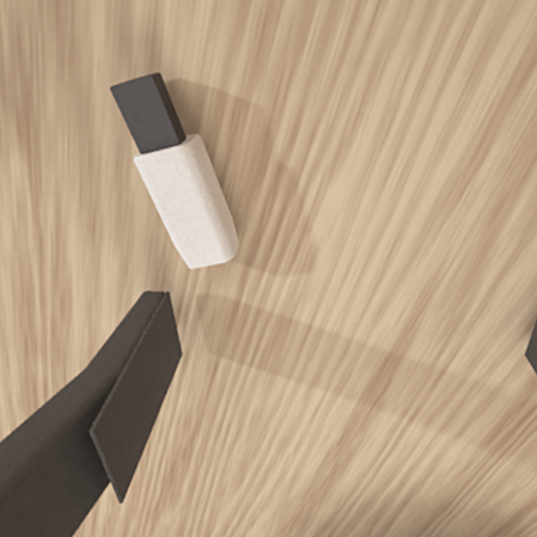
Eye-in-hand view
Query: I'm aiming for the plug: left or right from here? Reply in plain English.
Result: Relative to my fingers, the plug is on my left.
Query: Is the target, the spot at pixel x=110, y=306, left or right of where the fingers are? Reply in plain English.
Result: To grasp the spot at pixel x=110, y=306, the jaws have to slide left.
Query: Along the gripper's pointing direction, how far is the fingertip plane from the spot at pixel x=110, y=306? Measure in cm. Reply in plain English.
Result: Looking down the gripper's axis, the fingertips are behind the spot at pixel x=110, y=306 by 0.6 cm.
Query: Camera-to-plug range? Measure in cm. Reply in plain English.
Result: The estimated depth of the plug from the camera is 8.1 cm.
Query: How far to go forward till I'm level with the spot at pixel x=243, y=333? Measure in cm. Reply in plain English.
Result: To be level with the spot at pixel x=243, y=333, the gripper must still advance 0.5 cm.
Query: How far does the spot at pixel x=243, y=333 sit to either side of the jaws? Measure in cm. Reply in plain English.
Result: The sideways correction needed to align the end effector with the spot at pixel x=243, y=333 is 3.0 cm to the left.
